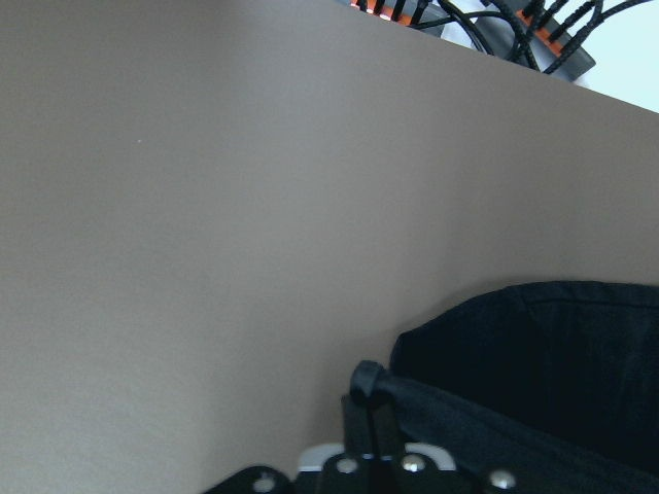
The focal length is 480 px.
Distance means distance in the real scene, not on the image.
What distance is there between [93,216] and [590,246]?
0.289 m

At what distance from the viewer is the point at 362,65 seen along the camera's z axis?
307 mm

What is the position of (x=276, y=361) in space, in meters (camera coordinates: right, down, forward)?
(-0.028, 0.058, 0.248)

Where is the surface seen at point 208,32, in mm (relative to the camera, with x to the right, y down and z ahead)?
(-75, -135, 297)

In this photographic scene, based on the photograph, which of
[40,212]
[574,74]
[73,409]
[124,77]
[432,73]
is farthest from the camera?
[574,74]

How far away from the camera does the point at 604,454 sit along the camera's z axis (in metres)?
0.254

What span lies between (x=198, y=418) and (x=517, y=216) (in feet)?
0.703

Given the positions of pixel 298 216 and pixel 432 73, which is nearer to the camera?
pixel 298 216

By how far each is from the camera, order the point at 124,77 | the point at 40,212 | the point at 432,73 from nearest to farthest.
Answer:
the point at 40,212 < the point at 124,77 < the point at 432,73

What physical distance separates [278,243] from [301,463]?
16.7 centimetres

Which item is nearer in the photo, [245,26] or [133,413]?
[133,413]

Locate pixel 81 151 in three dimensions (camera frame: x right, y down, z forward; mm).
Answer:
(-138, -55, 267)

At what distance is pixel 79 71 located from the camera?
0.911 ft

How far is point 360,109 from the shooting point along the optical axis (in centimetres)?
29.8

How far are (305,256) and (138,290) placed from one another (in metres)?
0.089

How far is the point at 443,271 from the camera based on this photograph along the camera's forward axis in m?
0.275

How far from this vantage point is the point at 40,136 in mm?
267

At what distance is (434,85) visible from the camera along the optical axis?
31.1cm

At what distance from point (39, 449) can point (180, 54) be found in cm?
22.7

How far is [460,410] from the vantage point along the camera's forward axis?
0.599 ft

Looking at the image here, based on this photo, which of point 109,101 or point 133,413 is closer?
point 133,413

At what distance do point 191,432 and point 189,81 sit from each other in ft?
0.649

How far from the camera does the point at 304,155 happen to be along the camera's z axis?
284 millimetres
